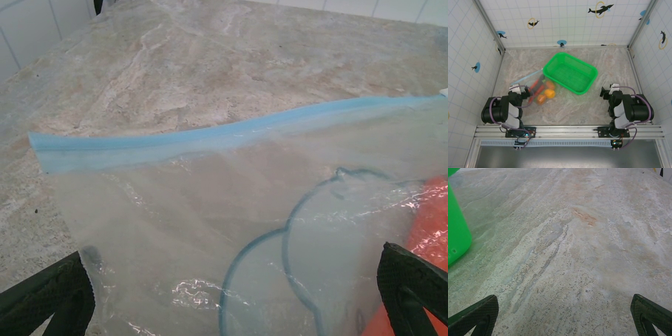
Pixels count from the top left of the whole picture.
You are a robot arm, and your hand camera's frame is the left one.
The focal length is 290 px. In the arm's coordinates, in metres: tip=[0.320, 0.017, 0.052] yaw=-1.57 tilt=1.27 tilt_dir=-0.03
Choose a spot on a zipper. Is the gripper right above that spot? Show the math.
Zipper: pixel (222, 134)
Where the gripper would land: (230, 312)
Offset right in the picture ≈ -0.008 m
Offset up in the picture ≈ 0.122 m
Picture right, in the arm's axes = (cos(yaw), sin(yaw)) = (cos(-1.57), sin(-1.57)) = (0.001, -1.000)
Picture up, in the arm's axes = (-sin(yaw), cos(yaw)) = (1.000, 0.001)
Move = offset right × picture right + offset up × picture up = -0.008 × (0.001, -1.000) + 0.122 × (1.000, 0.001) = (0.122, 0.008) m
Goal = tip + move = (0.320, 0.017) + (0.122, 0.008) = (0.442, 0.025) m
Length of the move = √(0.122² + 0.008²) = 0.122 m
Lined up (within 0.02 m)? 0.122 ≥ 0.02, so no
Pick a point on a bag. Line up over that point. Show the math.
Bag: pixel (222, 226)
Where the gripper would land: (230, 312)
Offset right in the picture ≈ -0.005 m
Offset up in the picture ≈ 0.044 m
Picture right, in the arm's axes = (cos(yaw), sin(yaw)) = (cos(-1.57), sin(-1.57)) = (0.001, -1.000)
Picture up, in the arm's axes = (-sin(yaw), cos(yaw)) = (1.000, 0.001)
Move = offset right × picture right + offset up × picture up = -0.005 × (0.001, -1.000) + 0.044 × (1.000, 0.001) = (0.044, 0.005) m
Goal = tip + move = (0.320, 0.017) + (0.044, 0.005) = (0.364, 0.022) m
Length of the move = √(0.044² + 0.005²) = 0.044 m
Lined up already (within 0.02 m)? 0.044 ≥ 0.02, so no
